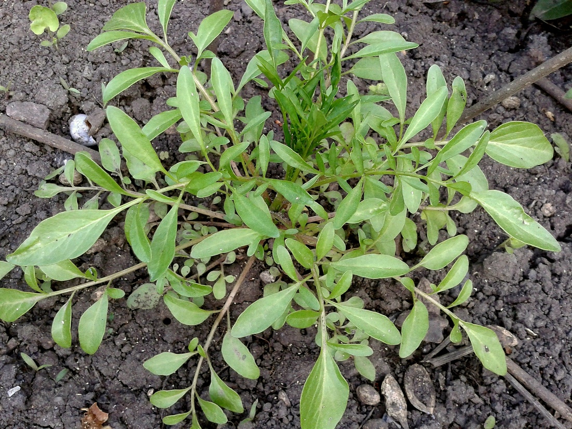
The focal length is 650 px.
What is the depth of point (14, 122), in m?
0.420
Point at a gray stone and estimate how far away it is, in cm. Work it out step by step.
Pixel: (29, 113)
Opposite edges: (6, 106), (49, 119)
Size in the image = sqrt((49 - 6)^2 + (119 - 106)^2) = 45 px
True size ≈ 2.9 cm
Depth = focal length * true size / size in the image = 650 * 2.9 / 45 = 41.9 cm
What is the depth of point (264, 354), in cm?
39.6
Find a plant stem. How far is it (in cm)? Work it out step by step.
Pixel: (217, 325)
Opposite edges: (192, 410), (251, 256)
Size in the image = sqrt((251 - 192)^2 + (410 - 256)^2) = 165 px
True size ≈ 9.8 cm
Depth = focal length * true size / size in the image = 650 * 9.8 / 165 = 38.6 cm
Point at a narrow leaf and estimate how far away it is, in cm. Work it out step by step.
Pixel: (93, 325)
Opposite edges: (86, 352), (106, 291)
Size in the image = sqrt((106 - 86)^2 + (352 - 291)^2) = 64 px
True size ≈ 3.5 cm
Depth = focal length * true size / size in the image = 650 * 3.5 / 64 = 35.5 cm
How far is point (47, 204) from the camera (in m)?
0.412
